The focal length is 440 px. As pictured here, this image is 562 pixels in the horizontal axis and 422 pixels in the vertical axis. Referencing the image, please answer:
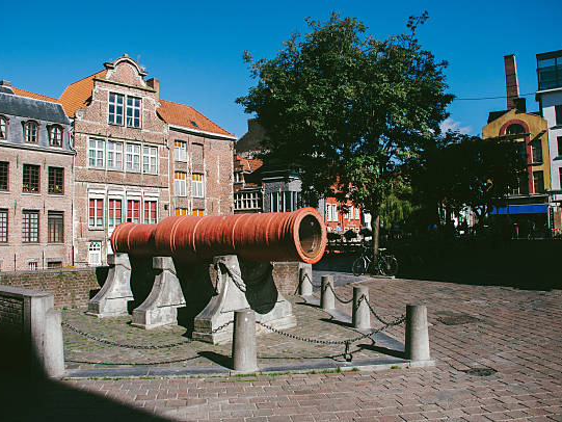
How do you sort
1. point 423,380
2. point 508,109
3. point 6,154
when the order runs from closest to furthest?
1. point 423,380
2. point 6,154
3. point 508,109

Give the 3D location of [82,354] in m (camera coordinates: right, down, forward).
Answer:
(-3.34, 2.42, 7.49)

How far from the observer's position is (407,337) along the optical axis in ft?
22.1

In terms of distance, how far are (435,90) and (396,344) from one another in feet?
42.1

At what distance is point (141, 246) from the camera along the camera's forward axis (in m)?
11.4

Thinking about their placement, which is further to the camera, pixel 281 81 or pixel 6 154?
pixel 6 154

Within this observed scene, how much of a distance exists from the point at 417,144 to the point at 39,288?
1409 cm

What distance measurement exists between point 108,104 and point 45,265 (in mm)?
11233

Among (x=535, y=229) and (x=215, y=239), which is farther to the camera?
(x=535, y=229)

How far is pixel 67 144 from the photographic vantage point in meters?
27.8

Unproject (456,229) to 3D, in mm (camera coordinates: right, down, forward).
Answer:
(16628, 1723, 41524)

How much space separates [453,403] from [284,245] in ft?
12.6

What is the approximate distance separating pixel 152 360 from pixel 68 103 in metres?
29.3

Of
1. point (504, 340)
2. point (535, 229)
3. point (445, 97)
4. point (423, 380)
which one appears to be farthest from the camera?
point (535, 229)

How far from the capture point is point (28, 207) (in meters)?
26.1

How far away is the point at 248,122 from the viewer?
55.0 metres

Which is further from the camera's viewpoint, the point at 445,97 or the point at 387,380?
the point at 445,97

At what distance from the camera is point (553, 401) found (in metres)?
4.97

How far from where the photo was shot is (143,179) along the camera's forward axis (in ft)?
102

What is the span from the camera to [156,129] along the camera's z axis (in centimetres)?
3232

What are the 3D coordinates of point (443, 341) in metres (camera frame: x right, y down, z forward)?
(2.90, 2.33, 7.84)

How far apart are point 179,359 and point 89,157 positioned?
24.8m

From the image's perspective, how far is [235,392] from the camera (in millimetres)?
5476
